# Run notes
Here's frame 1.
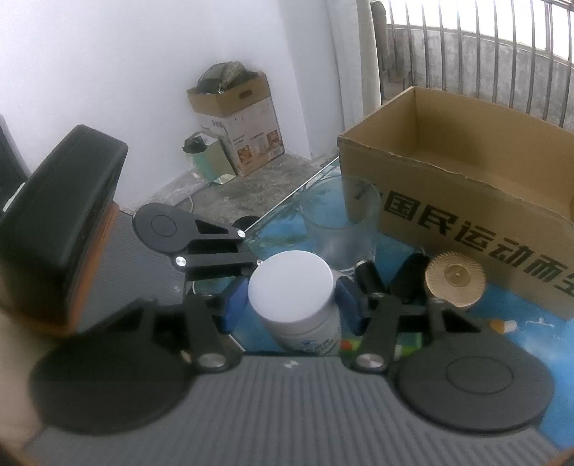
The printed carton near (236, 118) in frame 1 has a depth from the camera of 48.1 in.
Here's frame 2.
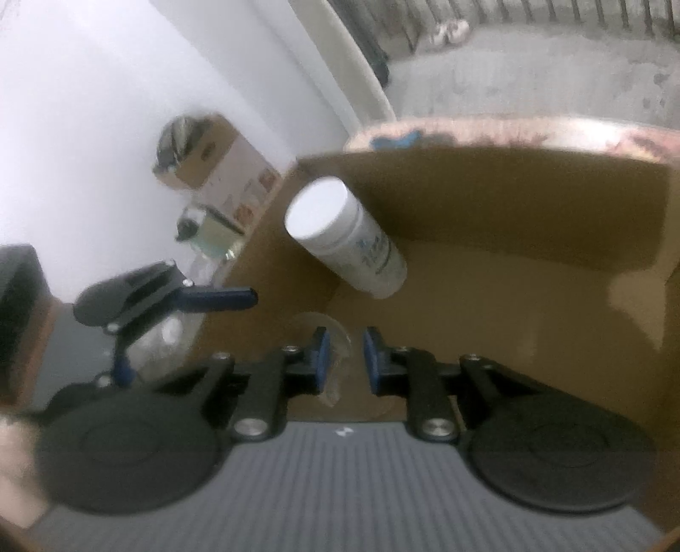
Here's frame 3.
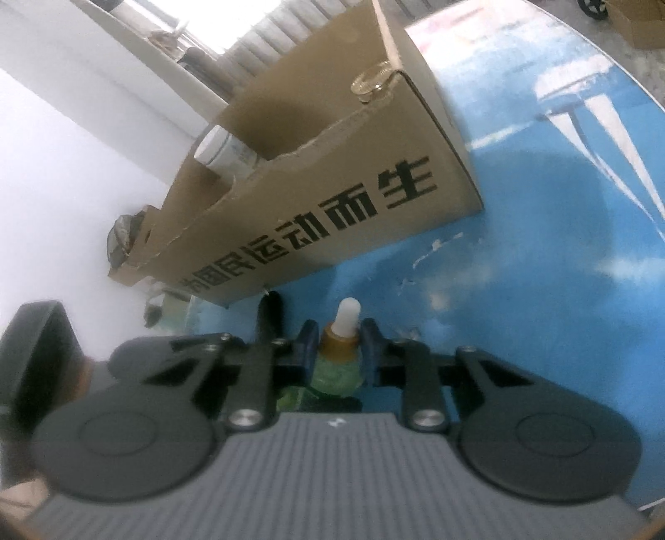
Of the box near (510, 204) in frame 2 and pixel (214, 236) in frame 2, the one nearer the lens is the box near (510, 204) in frame 2.
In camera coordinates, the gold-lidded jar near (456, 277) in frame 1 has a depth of 7.5 in.
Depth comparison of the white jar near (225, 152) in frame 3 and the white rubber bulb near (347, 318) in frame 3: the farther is the white jar.
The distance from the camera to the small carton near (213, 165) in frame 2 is 44.0 in.
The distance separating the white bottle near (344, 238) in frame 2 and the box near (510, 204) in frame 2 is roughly 4.5 in.
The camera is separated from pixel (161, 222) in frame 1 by 6.2 in.
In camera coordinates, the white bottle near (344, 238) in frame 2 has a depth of 8.4 in.
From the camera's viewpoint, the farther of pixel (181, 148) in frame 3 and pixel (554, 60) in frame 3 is pixel (181, 148) in frame 3.
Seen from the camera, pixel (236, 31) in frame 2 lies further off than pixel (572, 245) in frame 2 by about 24.2 in.
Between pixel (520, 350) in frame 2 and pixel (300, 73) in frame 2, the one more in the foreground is pixel (520, 350) in frame 2.
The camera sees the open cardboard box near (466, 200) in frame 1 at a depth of 7.3 in.
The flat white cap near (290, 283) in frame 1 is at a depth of 5.6 in.
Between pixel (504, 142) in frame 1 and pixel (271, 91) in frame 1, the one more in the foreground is pixel (504, 142) in frame 1.
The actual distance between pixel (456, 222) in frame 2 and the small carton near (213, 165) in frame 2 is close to 44.1 in.
